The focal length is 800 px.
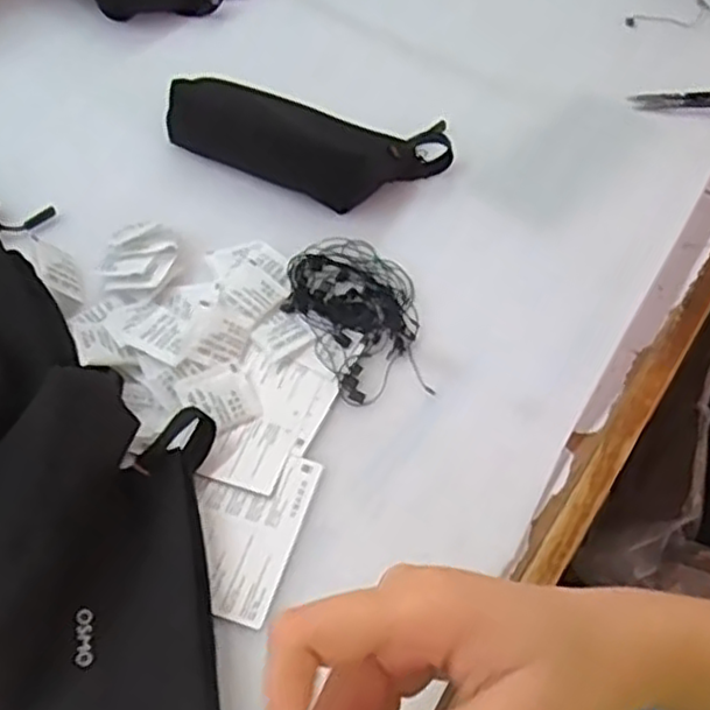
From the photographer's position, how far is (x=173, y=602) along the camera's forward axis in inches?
16.15

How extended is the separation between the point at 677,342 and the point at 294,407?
0.872 feet

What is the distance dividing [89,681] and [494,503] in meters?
0.236

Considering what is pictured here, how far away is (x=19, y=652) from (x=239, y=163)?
373 mm

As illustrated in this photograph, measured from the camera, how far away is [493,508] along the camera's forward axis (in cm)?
47.4

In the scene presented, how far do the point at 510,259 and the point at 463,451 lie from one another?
163mm

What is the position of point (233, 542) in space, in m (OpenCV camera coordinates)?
(-0.067, 0.103, 0.446)

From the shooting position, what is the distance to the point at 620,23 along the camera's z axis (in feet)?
2.484

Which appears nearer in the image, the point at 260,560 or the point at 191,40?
the point at 260,560

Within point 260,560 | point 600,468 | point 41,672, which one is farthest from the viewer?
point 600,468

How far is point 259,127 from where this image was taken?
0.602 metres

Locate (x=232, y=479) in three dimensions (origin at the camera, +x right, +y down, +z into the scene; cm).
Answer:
(-7.0, 7.2, 46.6)

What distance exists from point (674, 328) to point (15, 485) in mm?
427

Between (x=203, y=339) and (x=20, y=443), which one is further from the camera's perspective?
(x=203, y=339)

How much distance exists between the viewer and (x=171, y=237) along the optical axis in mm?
550

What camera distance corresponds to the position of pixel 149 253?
1.762ft

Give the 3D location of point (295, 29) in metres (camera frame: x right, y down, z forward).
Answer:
(-0.055, -0.300, 0.730)

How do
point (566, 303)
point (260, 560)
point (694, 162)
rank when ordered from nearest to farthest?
1. point (260, 560)
2. point (566, 303)
3. point (694, 162)

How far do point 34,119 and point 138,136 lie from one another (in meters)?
0.097

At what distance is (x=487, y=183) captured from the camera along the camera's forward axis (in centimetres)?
61.0

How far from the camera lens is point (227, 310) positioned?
1.703ft

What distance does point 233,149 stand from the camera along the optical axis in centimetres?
60.5

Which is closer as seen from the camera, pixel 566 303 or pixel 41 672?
pixel 41 672
